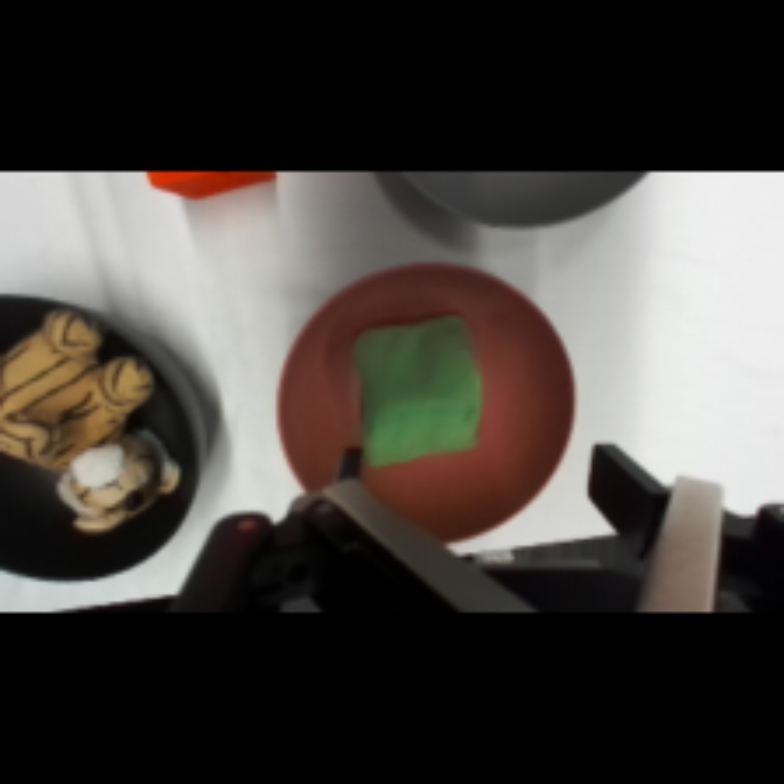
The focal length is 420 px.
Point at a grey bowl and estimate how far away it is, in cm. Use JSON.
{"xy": [509, 194], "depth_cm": 25.4}
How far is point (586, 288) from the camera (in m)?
0.291
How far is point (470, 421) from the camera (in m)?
0.278
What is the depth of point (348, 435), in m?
0.304
